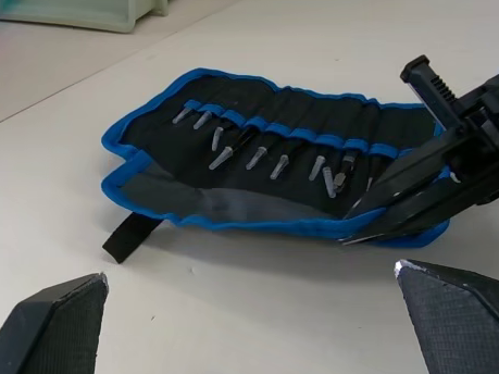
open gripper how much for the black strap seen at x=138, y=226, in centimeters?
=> 1.5 centimeters
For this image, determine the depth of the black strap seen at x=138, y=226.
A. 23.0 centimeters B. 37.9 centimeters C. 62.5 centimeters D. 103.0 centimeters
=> A. 23.0 centimeters
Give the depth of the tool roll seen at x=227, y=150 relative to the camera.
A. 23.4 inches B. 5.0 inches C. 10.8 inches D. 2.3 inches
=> C. 10.8 inches
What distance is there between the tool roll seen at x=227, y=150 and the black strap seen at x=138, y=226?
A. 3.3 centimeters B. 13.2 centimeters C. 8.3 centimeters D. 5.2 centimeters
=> C. 8.3 centimeters
